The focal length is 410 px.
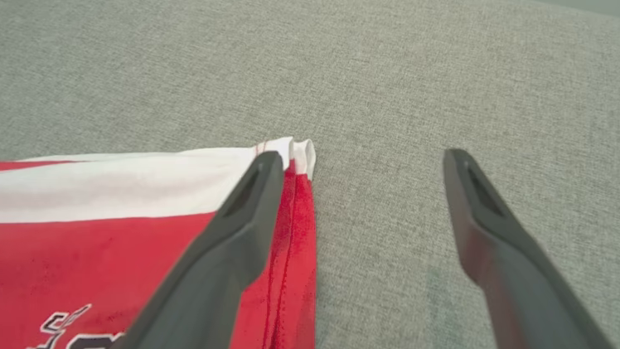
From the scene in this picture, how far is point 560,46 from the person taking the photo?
234mm

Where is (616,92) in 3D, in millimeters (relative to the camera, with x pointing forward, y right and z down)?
(210, 172, -45)

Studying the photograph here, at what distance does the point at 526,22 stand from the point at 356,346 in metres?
0.22

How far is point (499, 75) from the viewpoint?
22.4cm

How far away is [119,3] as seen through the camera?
0.29 m

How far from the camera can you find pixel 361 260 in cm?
18.0

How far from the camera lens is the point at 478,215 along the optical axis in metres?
0.08

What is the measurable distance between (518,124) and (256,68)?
151mm

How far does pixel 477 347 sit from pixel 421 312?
0.02 m

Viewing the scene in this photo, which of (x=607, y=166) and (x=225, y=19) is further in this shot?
(x=225, y=19)

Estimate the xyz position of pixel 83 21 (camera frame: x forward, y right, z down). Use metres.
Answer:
(0.282, -0.155, -0.105)

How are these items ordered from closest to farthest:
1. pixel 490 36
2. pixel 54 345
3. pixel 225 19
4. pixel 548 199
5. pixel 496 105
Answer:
1. pixel 54 345
2. pixel 548 199
3. pixel 496 105
4. pixel 490 36
5. pixel 225 19

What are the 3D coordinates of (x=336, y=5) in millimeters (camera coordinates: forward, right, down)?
(270, 18, -116)

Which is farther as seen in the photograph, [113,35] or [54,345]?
[113,35]

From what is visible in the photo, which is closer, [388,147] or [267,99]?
[388,147]

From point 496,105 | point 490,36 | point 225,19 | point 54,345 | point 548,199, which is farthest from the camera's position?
point 225,19

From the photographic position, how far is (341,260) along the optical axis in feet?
0.59

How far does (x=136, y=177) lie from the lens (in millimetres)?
191

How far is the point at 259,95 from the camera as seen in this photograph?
0.23 m

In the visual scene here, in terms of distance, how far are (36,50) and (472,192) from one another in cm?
29.5

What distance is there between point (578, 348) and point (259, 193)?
64 millimetres

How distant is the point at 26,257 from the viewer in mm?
184

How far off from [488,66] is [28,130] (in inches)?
10.46
